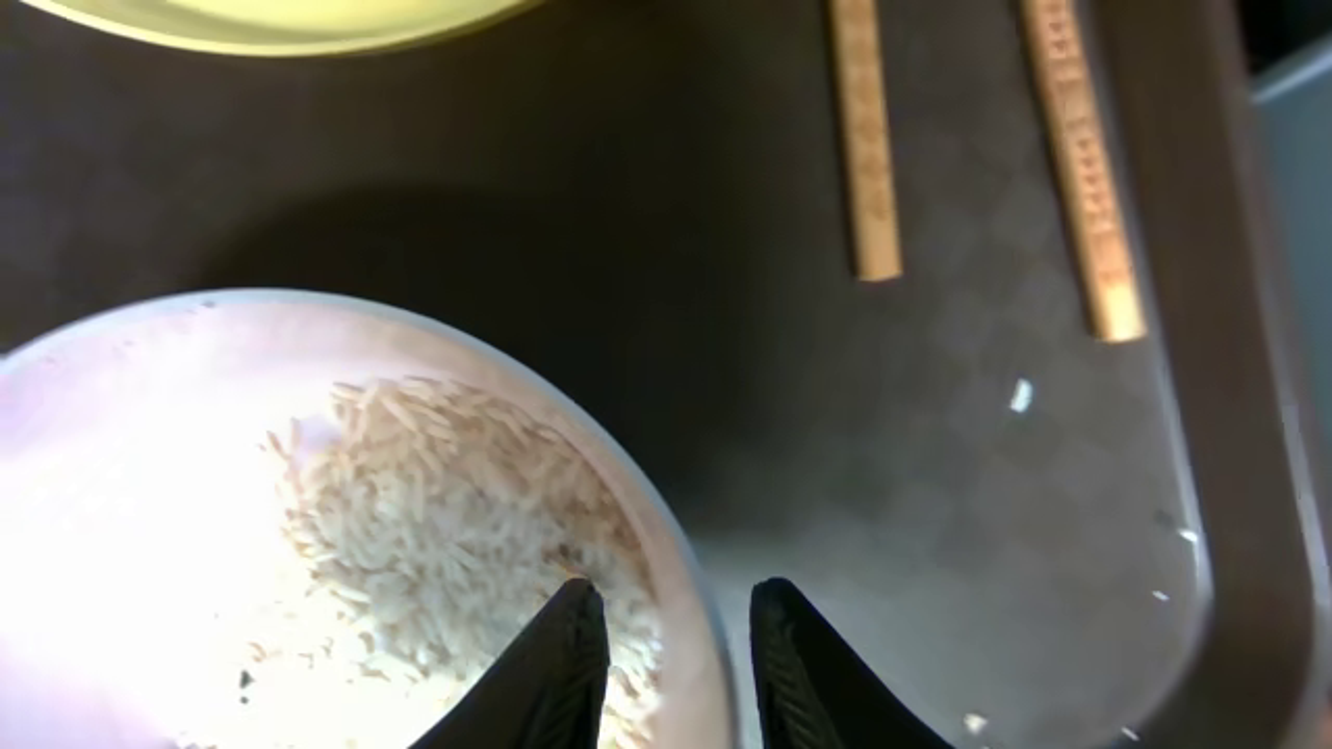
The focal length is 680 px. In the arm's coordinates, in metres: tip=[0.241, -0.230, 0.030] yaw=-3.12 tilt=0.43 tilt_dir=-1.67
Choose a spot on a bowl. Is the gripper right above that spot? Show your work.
Bowl: pixel (146, 392)
Where the gripper would land: (659, 569)
Gap right in the picture ≈ -0.079 m
Gap up in the picture ≈ 0.031 m
Picture right, in the arm's axes = (cos(yaw), sin(yaw)) = (cos(-3.12), sin(-3.12)) = (-1.000, -0.022)
Picture up, in the arm's axes = (-sin(yaw), cos(yaw)) = (0.022, -1.000)
Move = gap right * picture right + gap up * picture up = -0.079 * (-1.000, -0.022) + 0.031 * (0.022, -1.000) = (0.080, -0.029) m
Goal = tip + move = (0.241, -0.230) + (0.080, -0.029) = (0.321, -0.259) m
Distance to move = sqrt(0.080^2 + (-0.029)^2) = 0.085 m
Lined up (within 0.02 m)? 0.085 >= 0.02, so no
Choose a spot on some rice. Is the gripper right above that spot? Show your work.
Rice: pixel (450, 510)
Where the gripper would land: (659, 569)
Gap right in the picture ≈ -0.037 m
Gap up in the picture ≈ 0.010 m
Picture right, in the arm's axes = (cos(yaw), sin(yaw)) = (cos(-3.12), sin(-3.12)) = (-1.000, -0.022)
Picture up, in the arm's axes = (-sin(yaw), cos(yaw)) = (0.022, -1.000)
Move = gap right * picture right + gap up * picture up = -0.037 * (-1.000, -0.022) + 0.010 * (0.022, -1.000) = (0.037, -0.009) m
Goal = tip + move = (0.241, -0.230) + (0.037, -0.009) = (0.278, -0.239) m
Distance to move = sqrt(0.037^2 + (-0.009)^2) = 0.038 m
Lined up (within 0.02 m)? 0.038 >= 0.02, so no
